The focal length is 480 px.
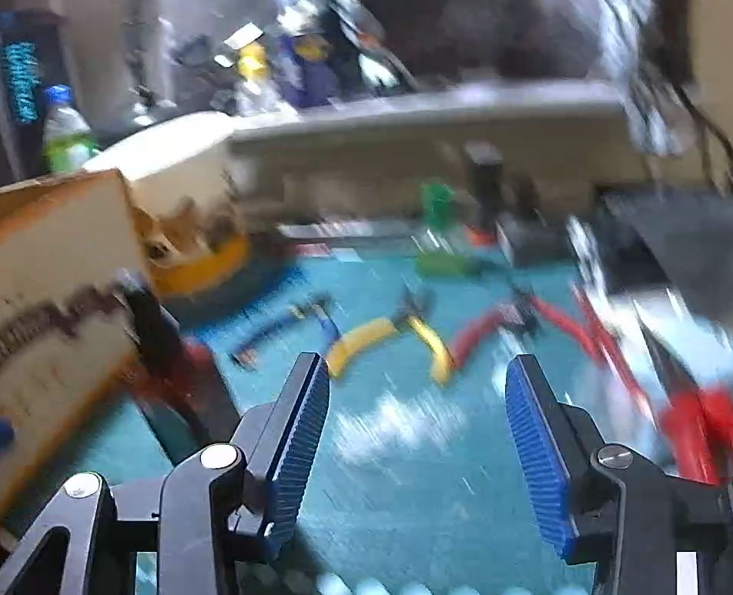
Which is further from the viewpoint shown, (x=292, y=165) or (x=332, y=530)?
(x=292, y=165)

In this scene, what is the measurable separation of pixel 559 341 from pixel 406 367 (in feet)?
0.356

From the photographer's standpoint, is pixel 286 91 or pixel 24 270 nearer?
pixel 24 270

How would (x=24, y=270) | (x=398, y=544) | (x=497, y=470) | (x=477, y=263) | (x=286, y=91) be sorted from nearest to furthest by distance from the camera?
(x=398, y=544), (x=497, y=470), (x=24, y=270), (x=477, y=263), (x=286, y=91)

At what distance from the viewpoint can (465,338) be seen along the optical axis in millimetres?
326

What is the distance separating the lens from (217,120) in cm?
44.9

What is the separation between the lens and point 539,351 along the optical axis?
0.311 meters

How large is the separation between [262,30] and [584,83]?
41.0cm

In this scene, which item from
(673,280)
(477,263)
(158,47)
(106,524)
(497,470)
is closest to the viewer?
(106,524)

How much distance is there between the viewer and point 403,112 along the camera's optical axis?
0.434m

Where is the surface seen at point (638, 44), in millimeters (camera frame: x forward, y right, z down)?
(285, 208, -193)

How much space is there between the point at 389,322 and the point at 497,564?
8.16 inches

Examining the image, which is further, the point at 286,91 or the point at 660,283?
the point at 286,91

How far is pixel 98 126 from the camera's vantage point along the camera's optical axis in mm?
680

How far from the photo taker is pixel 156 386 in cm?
18.5

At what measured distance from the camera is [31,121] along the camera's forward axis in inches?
21.44

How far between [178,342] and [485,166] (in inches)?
12.64

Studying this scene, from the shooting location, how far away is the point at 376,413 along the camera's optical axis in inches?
11.36

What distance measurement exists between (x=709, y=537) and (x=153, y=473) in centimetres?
29.0

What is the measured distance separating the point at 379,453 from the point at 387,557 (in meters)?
0.069

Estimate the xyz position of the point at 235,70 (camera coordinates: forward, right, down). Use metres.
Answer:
(0.508, -0.162, -0.266)

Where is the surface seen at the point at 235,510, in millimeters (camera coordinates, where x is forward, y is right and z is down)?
(74, -23, 37)

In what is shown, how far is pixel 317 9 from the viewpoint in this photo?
432mm
